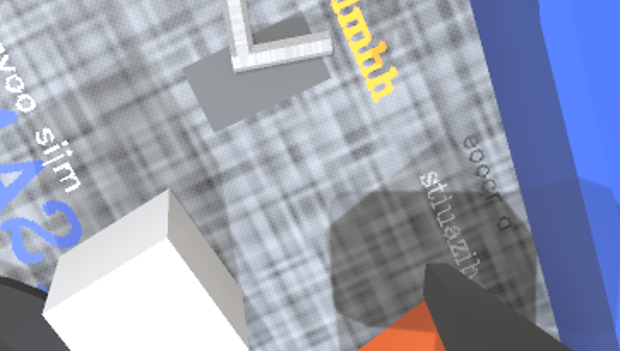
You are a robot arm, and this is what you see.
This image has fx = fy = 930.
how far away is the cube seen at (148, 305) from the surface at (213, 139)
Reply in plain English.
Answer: About 0.041 metres, straight-line.
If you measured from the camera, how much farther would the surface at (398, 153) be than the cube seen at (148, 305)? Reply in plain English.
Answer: 0.028 metres.
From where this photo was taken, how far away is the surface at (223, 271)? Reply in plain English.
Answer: Approximately 0.205 metres.
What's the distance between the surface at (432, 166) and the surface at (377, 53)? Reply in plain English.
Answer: approx 0.029 metres
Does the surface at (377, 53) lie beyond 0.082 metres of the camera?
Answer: Yep.
